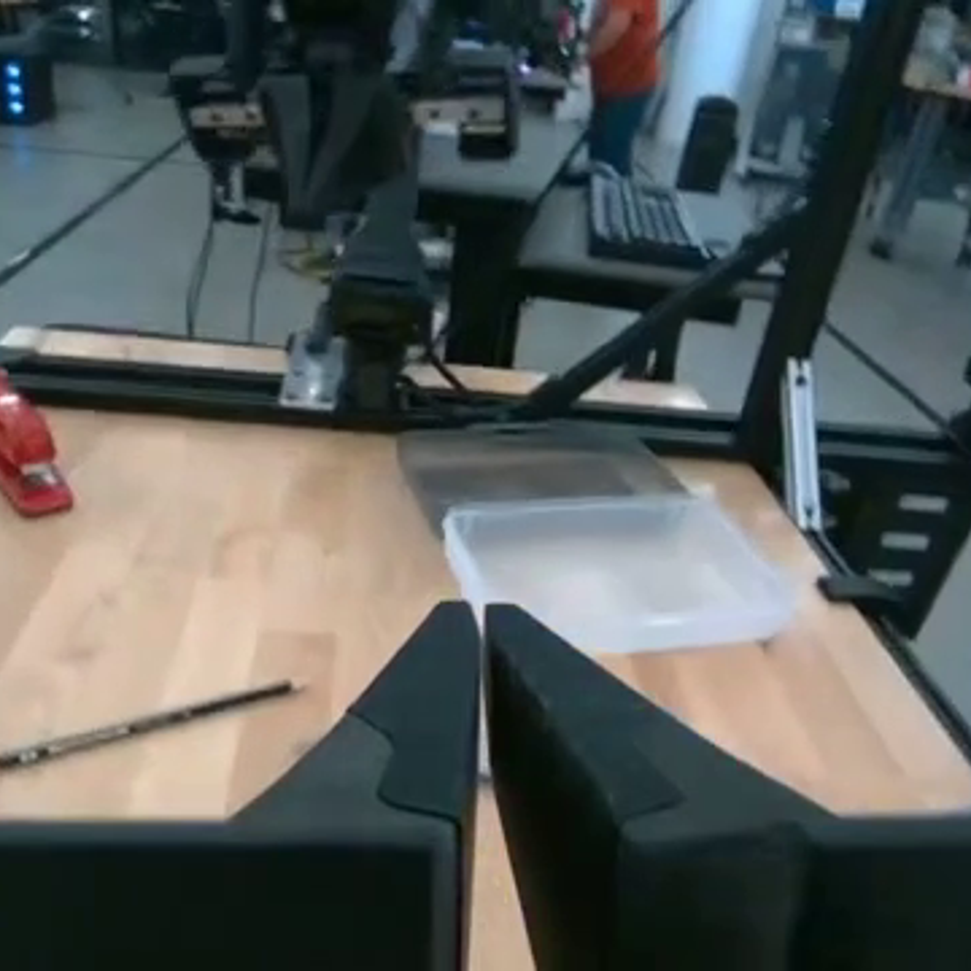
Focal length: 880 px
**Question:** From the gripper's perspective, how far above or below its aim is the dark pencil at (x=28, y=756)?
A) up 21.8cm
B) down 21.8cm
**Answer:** B) down 21.8cm

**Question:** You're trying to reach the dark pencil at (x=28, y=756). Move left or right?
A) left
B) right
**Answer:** A) left

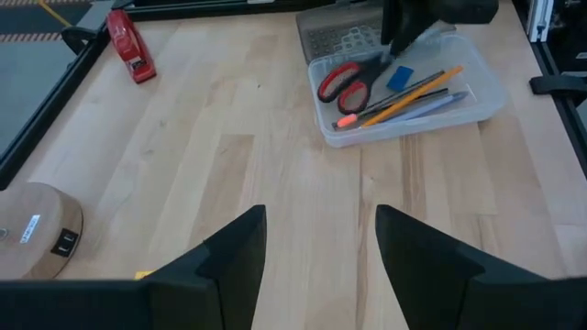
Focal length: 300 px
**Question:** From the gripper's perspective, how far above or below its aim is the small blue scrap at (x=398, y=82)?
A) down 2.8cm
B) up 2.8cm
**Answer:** B) up 2.8cm

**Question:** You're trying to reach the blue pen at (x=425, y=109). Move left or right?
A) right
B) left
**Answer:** A) right

